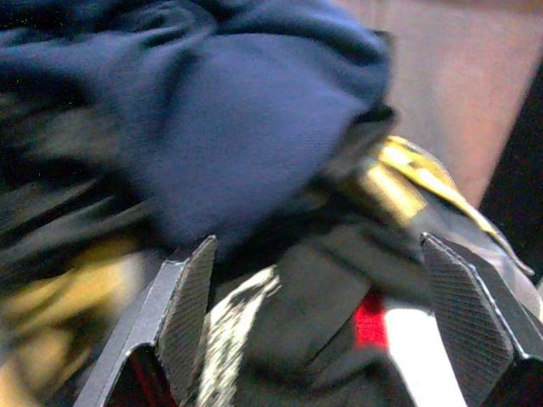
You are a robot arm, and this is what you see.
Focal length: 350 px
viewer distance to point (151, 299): 0.076 meters.
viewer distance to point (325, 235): 0.171 meters.
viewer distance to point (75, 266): 0.123 meters.
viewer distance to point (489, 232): 0.173 meters.
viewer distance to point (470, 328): 0.080 meters.
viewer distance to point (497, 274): 0.081 meters.
